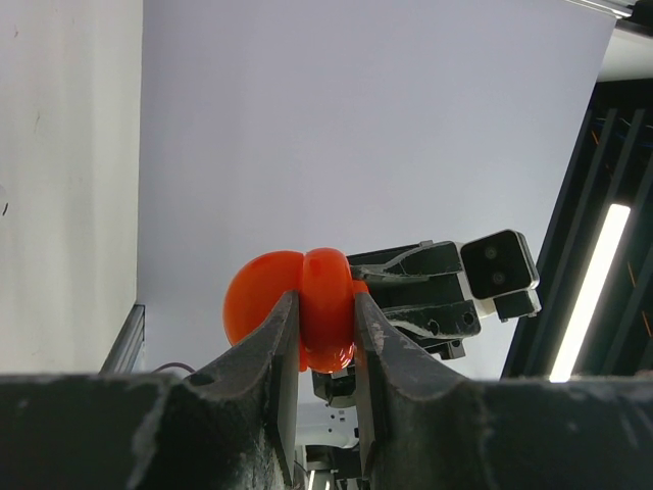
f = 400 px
the point at <380, 137> distance from lens (millimeters)	803
the point at <220, 376> distance from lens (millimeters)	74
the point at <220, 376> / the point at <82, 118> distance (millimeters)	396
camera range to the point at <528, 331> (millimeters)	2440
